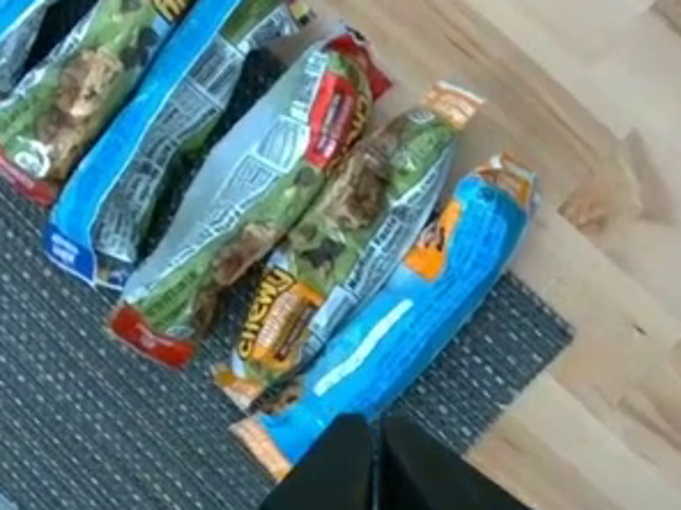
### depth from camera for the surface at [3, 295]
(Unit: cm)
approx. 27.7 cm

### please estimate depth for the surface at [288, 251]
(Unit: cm)
approx. 25.2 cm

### what is distance between the surface at [488, 37] and the surface at [49, 322]
(Unit: cm)
approx. 19.4 cm

